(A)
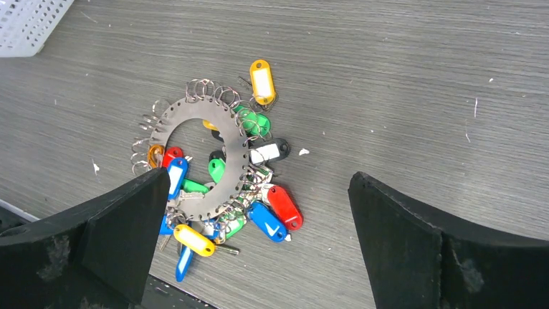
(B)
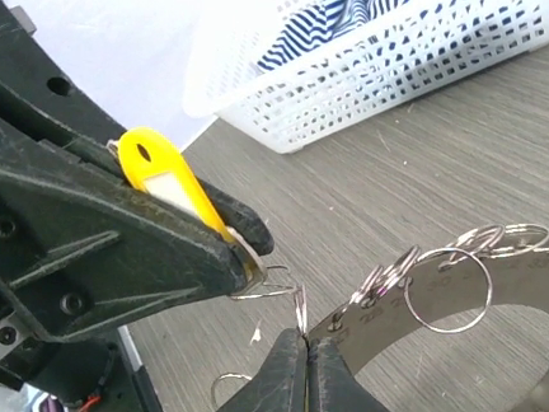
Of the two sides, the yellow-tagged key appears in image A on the left.
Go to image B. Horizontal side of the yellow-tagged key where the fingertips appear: right
